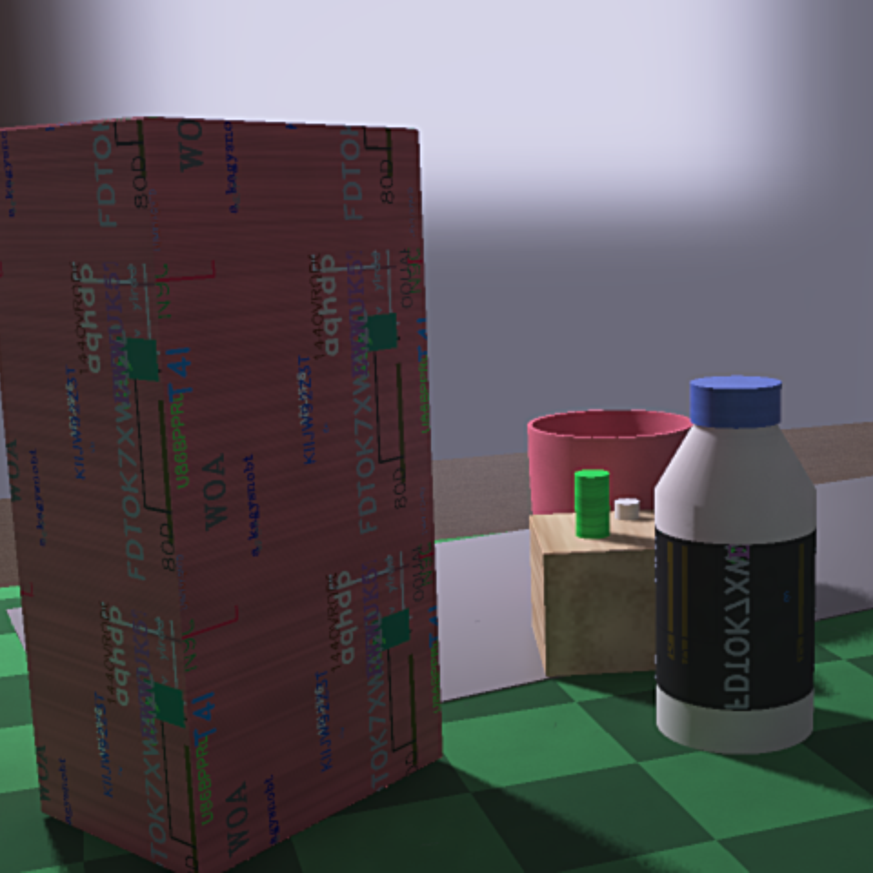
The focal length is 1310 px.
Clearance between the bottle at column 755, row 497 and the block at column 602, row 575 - 2.5 centimetres
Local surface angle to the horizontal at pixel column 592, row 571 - 90 deg
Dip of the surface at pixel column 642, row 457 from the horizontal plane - 89 deg
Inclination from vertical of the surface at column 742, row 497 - 31 deg
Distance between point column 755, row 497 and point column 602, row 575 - 9.7 centimetres
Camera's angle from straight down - 80 deg
